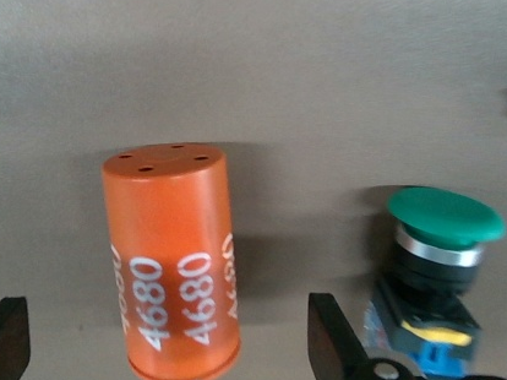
Operator: How much does the wrist need to advance for the fingertips to be even with the green-capped button located at [448, 220]? Give it in centimetres.
Robot: 0.7
Operator: What would it take, sideways and vertically, for the arm to point at the orange cylinder located at [165, 189]? Give it in centimetres.
Robot: left: 0.1; up: 4.2
Operator: How far do I shift left or right to line up with the green-capped button located at [448, 220]? Give it in centimetres.
Robot: right: 9.9
Operator: Up or down relative to the camera picture to get the arm pointing at the green-capped button located at [448, 220]?
Robot: up
